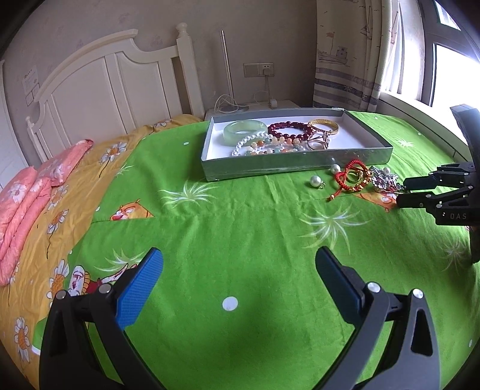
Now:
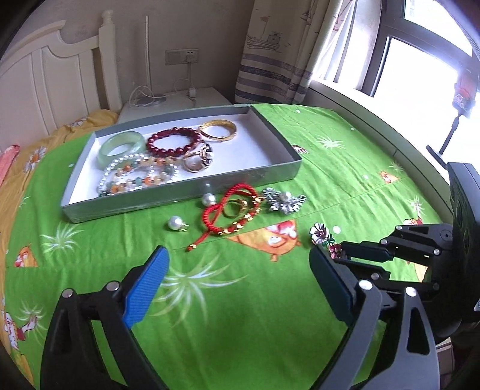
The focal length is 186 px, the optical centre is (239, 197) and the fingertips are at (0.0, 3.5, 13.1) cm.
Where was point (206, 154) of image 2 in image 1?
[326, 139]
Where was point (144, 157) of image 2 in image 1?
[274, 137]
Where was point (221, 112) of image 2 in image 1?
[321, 113]
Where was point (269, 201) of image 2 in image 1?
[376, 174]
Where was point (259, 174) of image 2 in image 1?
[365, 157]
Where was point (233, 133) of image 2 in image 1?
[335, 130]
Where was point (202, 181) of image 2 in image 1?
[329, 155]
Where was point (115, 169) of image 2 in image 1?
[247, 144]
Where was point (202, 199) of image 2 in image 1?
[330, 169]
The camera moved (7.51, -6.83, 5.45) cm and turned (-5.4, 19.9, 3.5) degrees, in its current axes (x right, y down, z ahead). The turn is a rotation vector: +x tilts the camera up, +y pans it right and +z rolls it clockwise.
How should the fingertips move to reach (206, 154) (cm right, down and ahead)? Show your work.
Match in image 1: (326, 139)
Lens distortion: too large to triangulate
Depth: about 22.1 cm
Right of the camera: about -4.0 cm
Down from the camera: about -5.3 cm
Offset = (right, down, depth) - fingertips = (-4.0, -5.3, 22.1) - (0.0, 3.5, 13.1) = (-4.0, -8.8, 9.0) cm
If I closed now, would that point be between the fingertips? no
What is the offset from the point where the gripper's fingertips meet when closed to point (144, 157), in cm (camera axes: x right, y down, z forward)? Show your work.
Match in image 1: (274, 137)
Lens distortion: too large to triangulate
Depth: about 21.4 cm
Right of the camera: about -12.3 cm
Down from the camera: about -5.3 cm
Offset = (right, down, depth) - fingertips = (-12.3, -5.3, 21.4) - (0.0, 3.5, 13.1) = (-12.3, -8.8, 8.3) cm
If I closed now, would that point be between the fingertips? no
